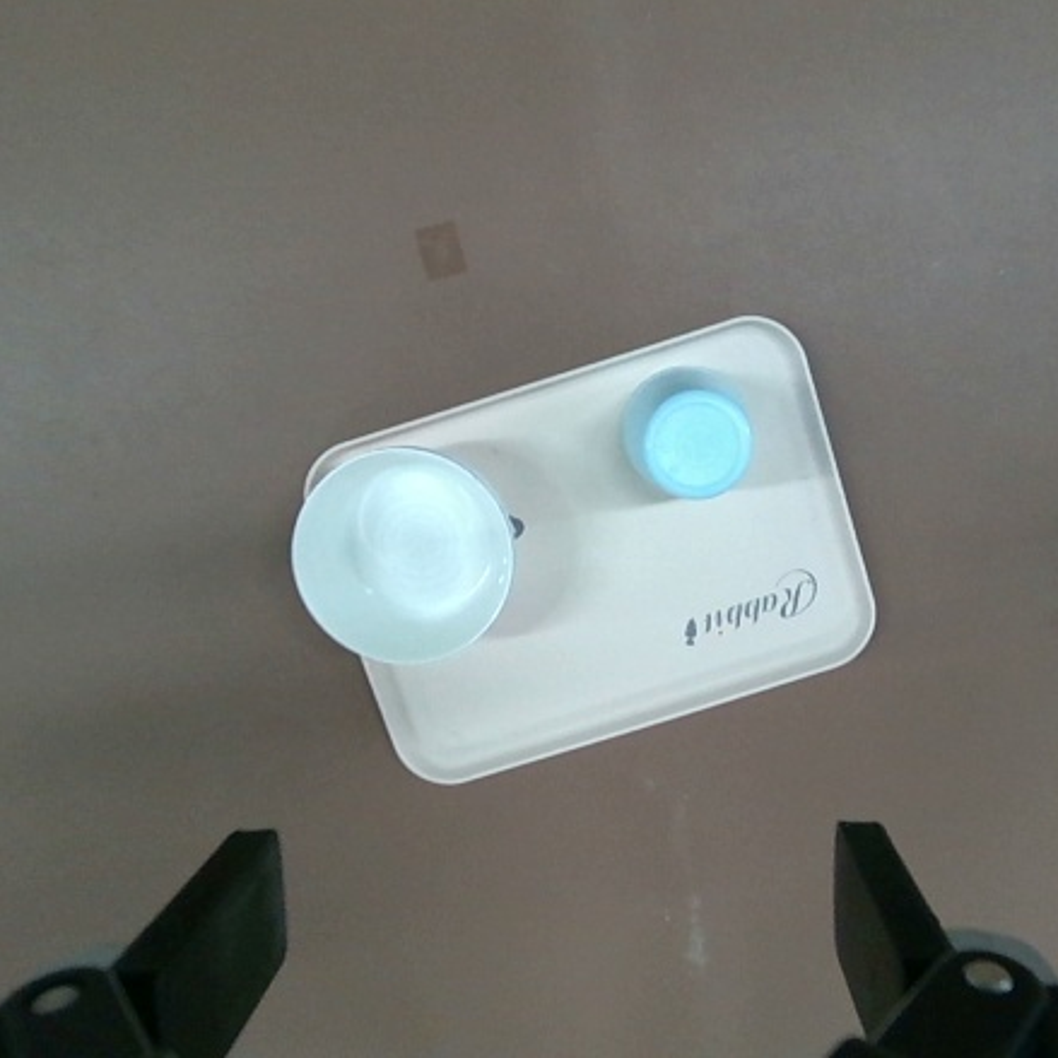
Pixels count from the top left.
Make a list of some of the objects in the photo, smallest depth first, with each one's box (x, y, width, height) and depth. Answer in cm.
light blue cup: [622, 369, 132, 130], 47.4 cm
white cup: [292, 448, 221, 217], 54.6 cm
white rectangular tray: [306, 318, 569, 465], 57.2 cm

